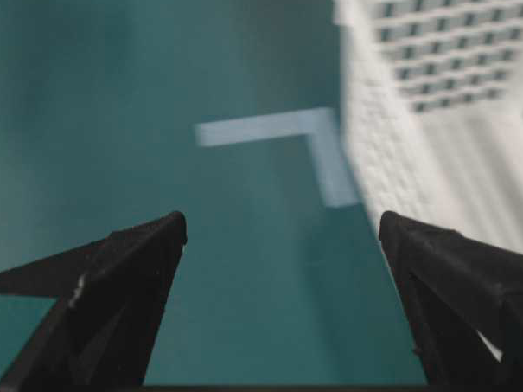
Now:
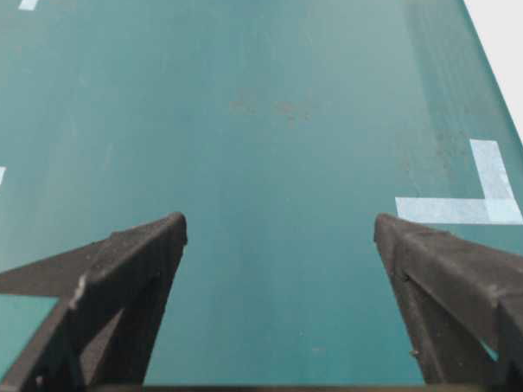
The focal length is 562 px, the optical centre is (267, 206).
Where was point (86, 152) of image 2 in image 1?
out of view
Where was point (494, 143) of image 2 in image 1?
out of view
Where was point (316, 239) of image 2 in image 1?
out of view
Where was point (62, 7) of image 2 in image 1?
out of view
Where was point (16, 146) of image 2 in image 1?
out of view
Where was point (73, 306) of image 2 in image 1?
on the gripper
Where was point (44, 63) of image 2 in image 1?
out of view
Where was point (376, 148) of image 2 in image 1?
out of view
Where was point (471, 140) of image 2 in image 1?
out of view
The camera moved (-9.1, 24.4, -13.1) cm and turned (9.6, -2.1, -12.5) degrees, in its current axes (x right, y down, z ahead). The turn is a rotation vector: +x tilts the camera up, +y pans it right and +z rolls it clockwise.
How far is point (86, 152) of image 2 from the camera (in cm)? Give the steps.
Match in image 1: out of view, so can't triangulate
Depth ≈ 32.4 cm
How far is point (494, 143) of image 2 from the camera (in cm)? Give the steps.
Match in image 1: out of view, so can't triangulate
Depth ≈ 36.1 cm
